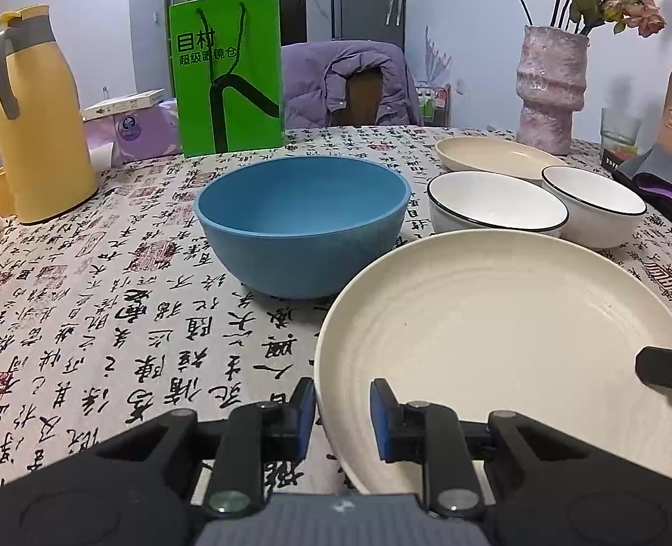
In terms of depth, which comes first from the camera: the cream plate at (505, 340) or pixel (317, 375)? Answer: pixel (317, 375)
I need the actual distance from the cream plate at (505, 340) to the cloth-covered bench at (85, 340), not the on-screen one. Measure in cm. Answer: 28.7 cm
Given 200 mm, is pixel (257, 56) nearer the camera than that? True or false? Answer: false
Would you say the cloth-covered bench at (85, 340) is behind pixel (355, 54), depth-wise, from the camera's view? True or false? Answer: false
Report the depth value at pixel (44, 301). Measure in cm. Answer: 29.0 cm
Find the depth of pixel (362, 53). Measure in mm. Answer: 1184 mm
